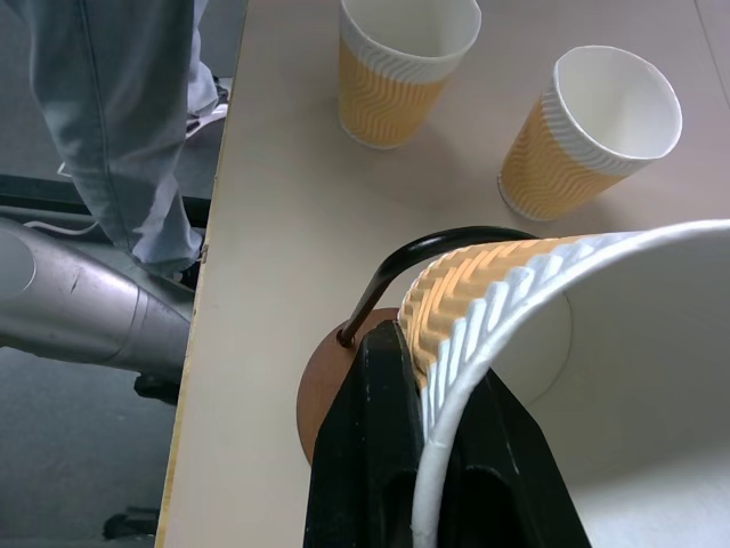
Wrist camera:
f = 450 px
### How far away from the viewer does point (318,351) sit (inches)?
Approx. 9.7 in.

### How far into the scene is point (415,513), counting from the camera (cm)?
Approx. 5.6 cm.

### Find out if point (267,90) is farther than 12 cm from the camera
Yep.

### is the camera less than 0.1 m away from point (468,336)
Yep.

